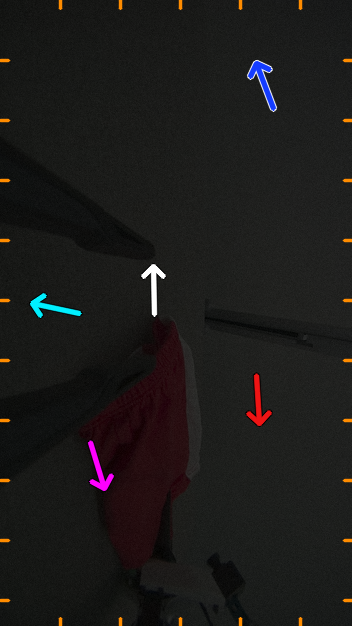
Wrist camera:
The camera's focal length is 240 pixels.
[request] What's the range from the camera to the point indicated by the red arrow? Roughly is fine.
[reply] 66 centimetres.
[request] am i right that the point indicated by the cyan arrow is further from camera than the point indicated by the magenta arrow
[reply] No.
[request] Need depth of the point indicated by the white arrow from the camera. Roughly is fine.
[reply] 23 centimetres.
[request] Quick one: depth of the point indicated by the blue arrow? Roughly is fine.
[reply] 50 centimetres.
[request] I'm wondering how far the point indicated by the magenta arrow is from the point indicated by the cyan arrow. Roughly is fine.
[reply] 19 centimetres.
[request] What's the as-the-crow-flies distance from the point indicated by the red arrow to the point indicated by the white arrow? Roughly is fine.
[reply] 61 centimetres.
